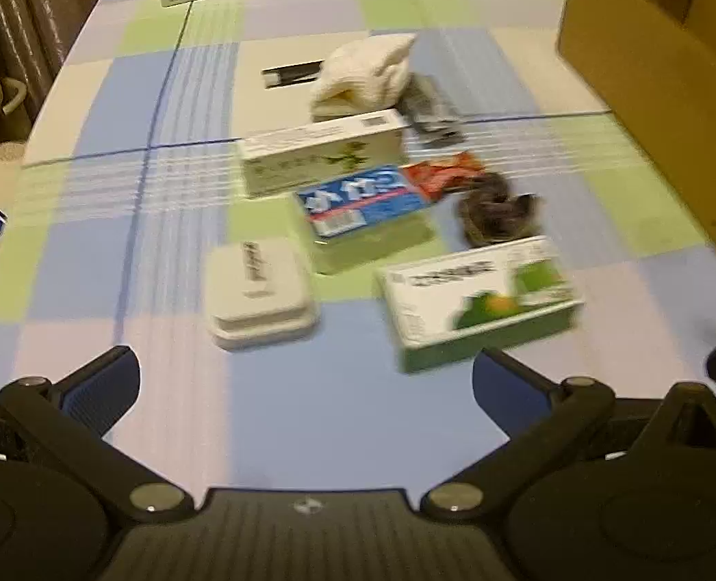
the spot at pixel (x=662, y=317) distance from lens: 32.3 cm
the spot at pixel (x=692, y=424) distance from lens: 8.2 cm
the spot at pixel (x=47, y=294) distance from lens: 31.7 cm
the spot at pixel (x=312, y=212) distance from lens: 32.9 cm
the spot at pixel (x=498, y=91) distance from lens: 47.1 cm
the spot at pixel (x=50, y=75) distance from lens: 140.8 cm
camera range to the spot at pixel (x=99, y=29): 53.5 cm
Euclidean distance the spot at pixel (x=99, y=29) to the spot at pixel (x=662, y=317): 69.0 cm
